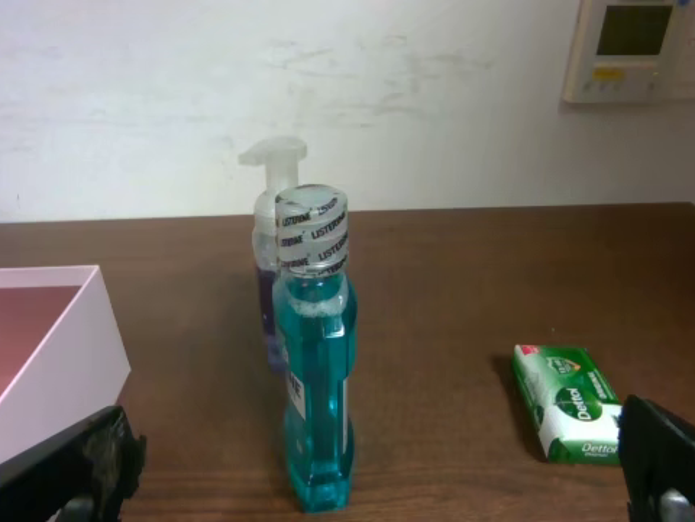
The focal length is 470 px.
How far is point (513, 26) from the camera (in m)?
0.55
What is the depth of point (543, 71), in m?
0.58
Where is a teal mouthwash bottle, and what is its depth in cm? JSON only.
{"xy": [313, 290], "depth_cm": 20.4}
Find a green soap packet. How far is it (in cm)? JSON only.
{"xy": [571, 399], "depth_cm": 29.4}
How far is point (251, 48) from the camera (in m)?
0.53
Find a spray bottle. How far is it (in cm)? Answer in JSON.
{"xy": [278, 152], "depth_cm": 58.6}
